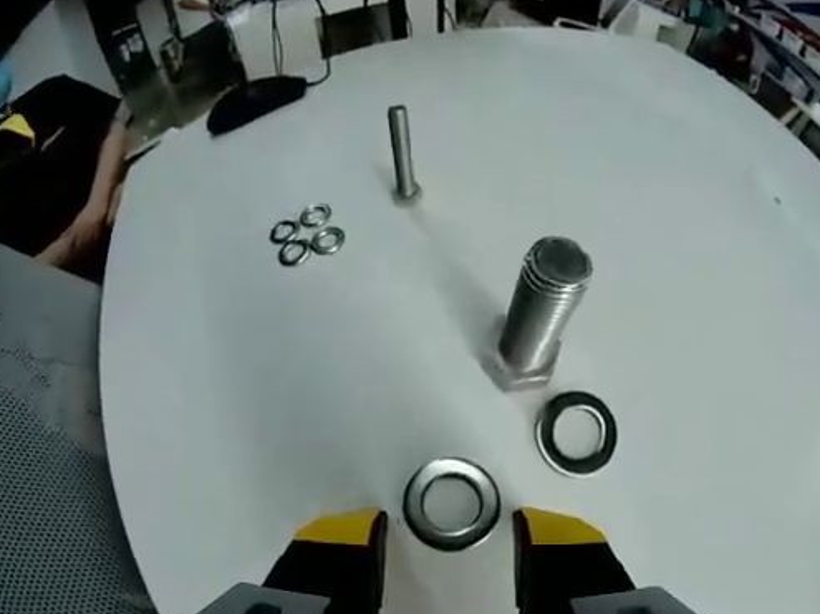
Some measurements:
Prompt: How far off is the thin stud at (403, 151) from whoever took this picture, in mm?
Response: 156 mm.

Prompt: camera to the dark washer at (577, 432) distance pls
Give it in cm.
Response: Depth: 13.4 cm.

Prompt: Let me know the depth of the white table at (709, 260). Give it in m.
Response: Depth: 0.171 m.

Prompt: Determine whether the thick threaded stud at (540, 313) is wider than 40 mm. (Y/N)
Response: N

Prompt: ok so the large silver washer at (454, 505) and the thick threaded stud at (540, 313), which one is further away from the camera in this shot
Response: The large silver washer is farther.

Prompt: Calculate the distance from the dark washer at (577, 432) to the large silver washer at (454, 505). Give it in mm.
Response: My estimate is 57 mm.

